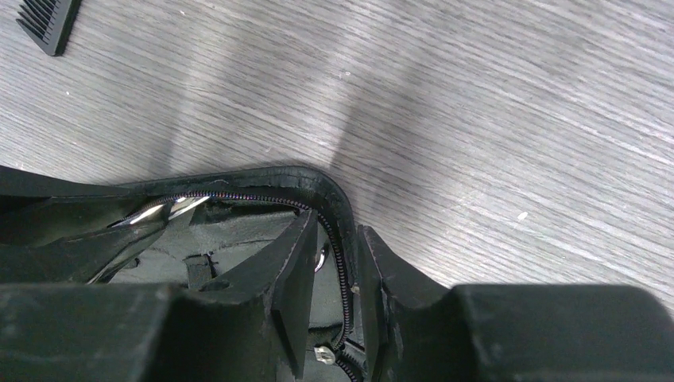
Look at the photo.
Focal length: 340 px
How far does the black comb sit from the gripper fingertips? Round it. 16 cm
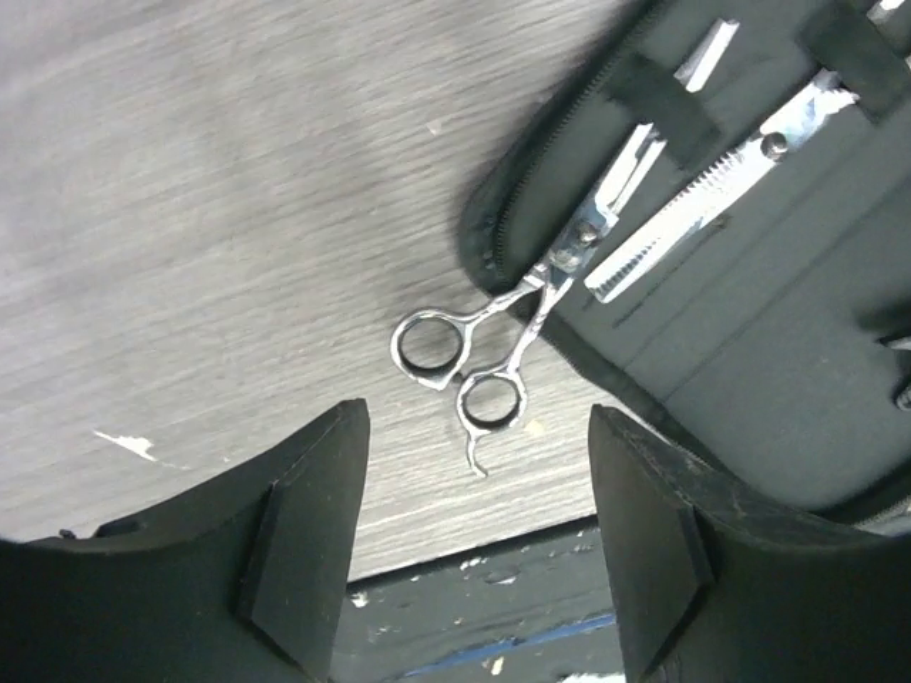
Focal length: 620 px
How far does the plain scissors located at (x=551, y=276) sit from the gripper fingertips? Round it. 8 cm
